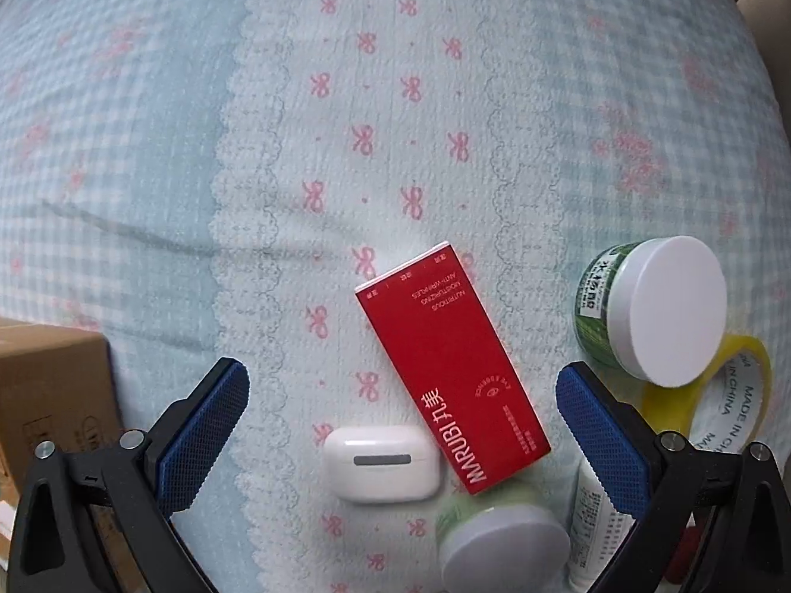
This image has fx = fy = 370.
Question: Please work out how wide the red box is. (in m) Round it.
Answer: Roughly 0.04 m.

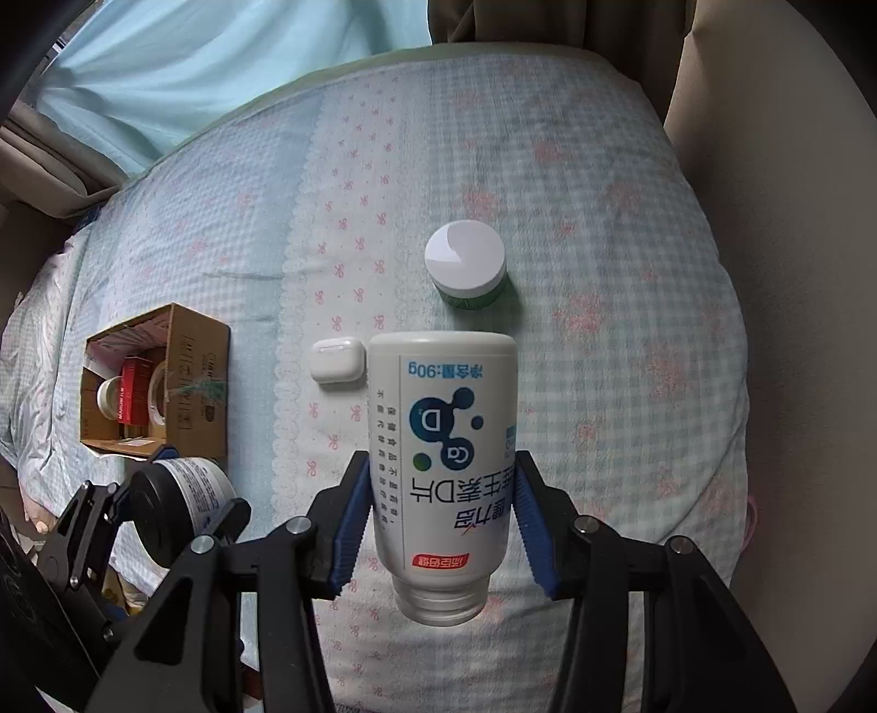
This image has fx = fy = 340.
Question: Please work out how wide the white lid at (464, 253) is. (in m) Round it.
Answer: Roughly 0.07 m.

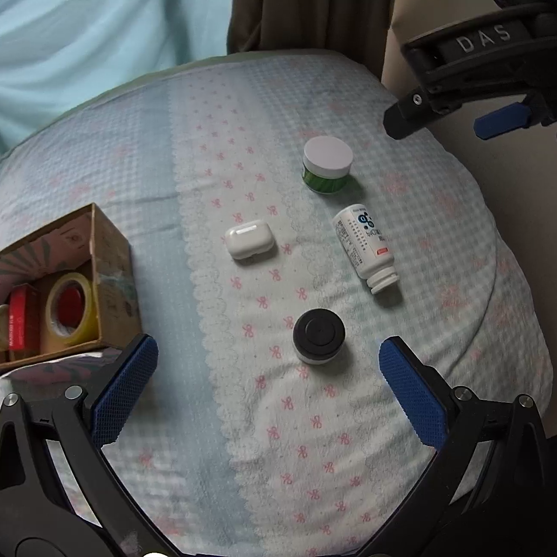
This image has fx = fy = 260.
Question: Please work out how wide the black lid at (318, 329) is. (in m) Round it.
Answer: Roughly 0.05 m.

